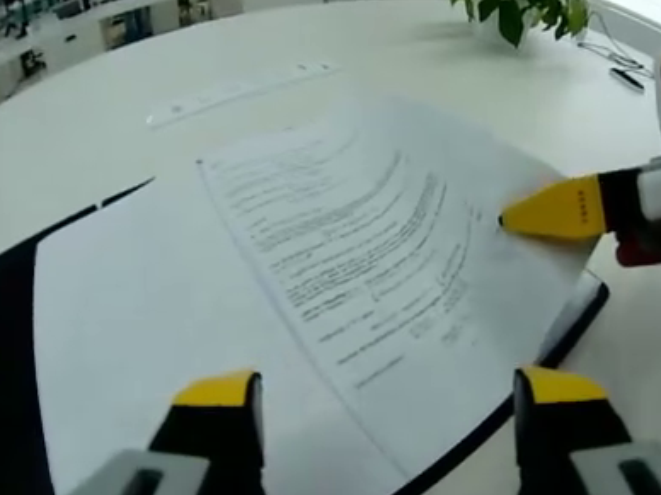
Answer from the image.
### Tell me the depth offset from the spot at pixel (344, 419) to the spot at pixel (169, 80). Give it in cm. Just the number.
33.4

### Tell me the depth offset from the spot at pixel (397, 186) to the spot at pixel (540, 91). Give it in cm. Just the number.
18.9

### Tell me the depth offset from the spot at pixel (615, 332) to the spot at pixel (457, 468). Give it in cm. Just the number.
-3.7

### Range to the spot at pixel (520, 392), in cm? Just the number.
9.4

